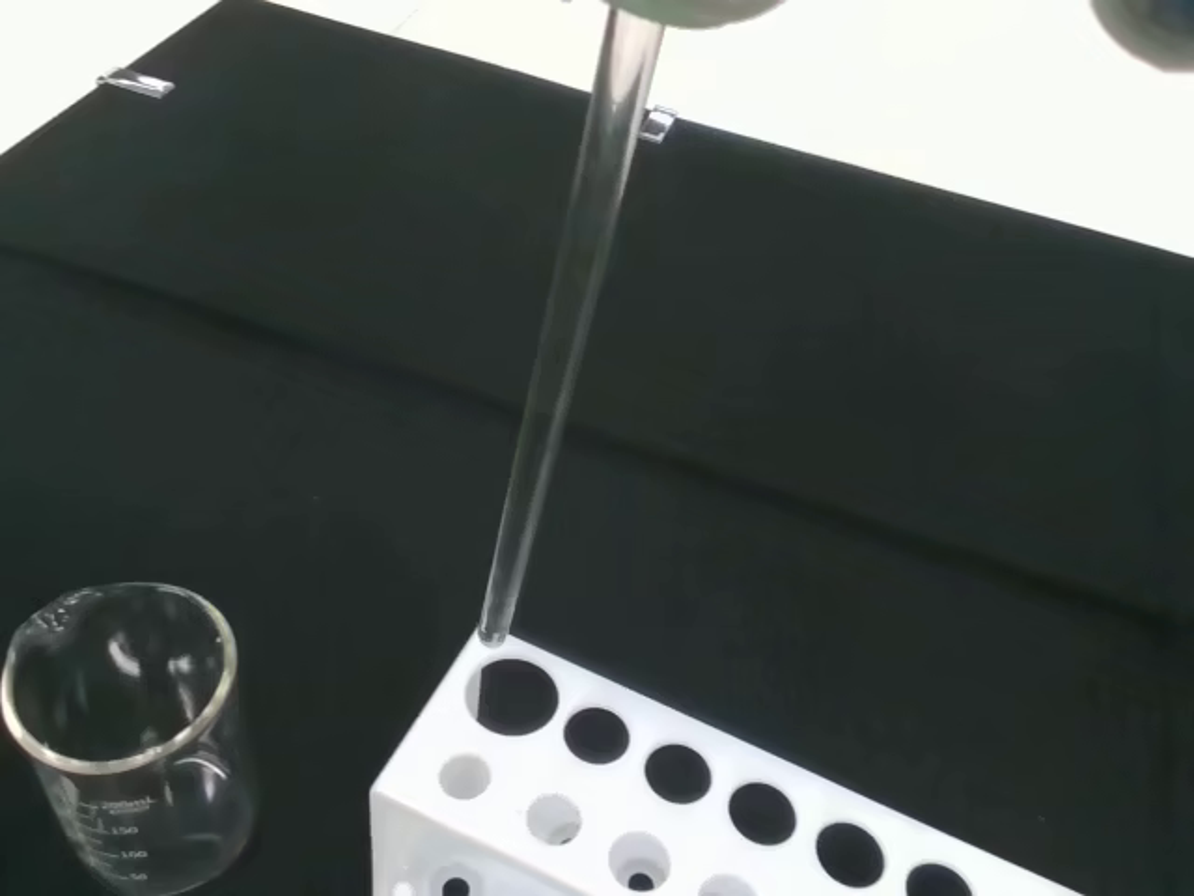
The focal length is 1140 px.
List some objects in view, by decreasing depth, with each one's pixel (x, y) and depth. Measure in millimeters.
- metal clip: [657, 122]; 820 mm
- metal clip: [127, 79]; 768 mm
- glass beaker: [122, 700]; 384 mm

